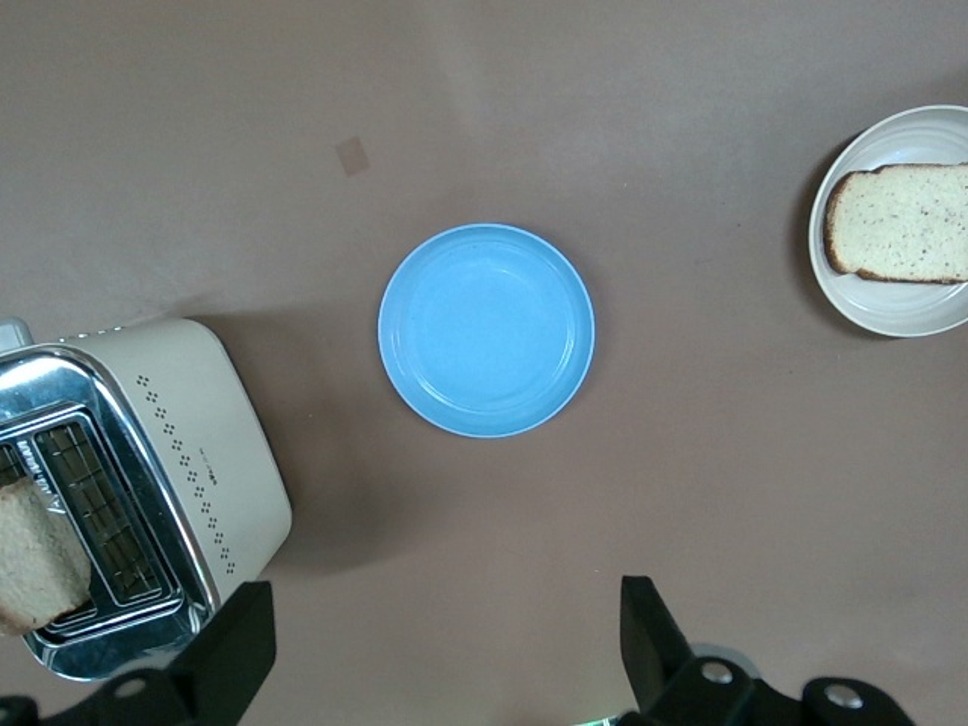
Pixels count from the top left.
Q1. Does the toaster come after or before the image centre in a right-to-left scan?
(A) before
(B) after
A1. (B) after

Q2. After mirroring the image left-to-right, is the toaster on the right or left side?
(A) right
(B) left
A2. (A) right

